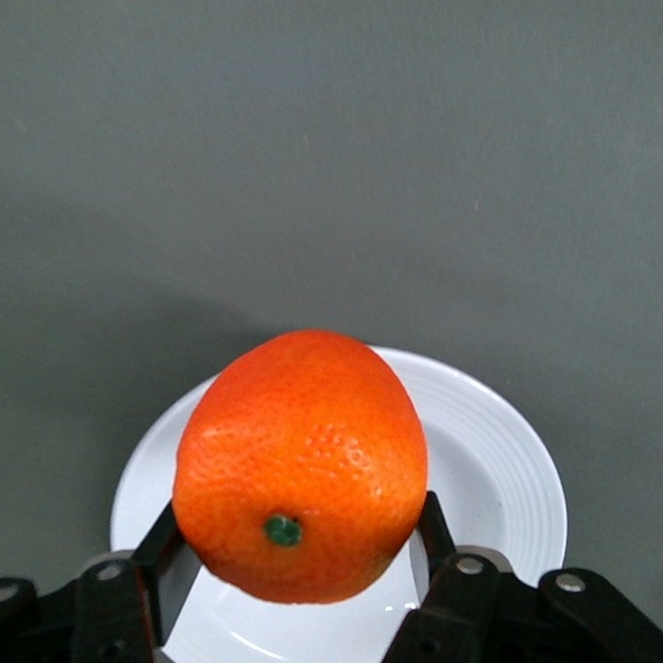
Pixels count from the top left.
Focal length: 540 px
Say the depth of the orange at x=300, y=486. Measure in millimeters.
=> roughly 118 mm
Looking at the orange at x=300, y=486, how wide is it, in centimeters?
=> roughly 6.0 cm
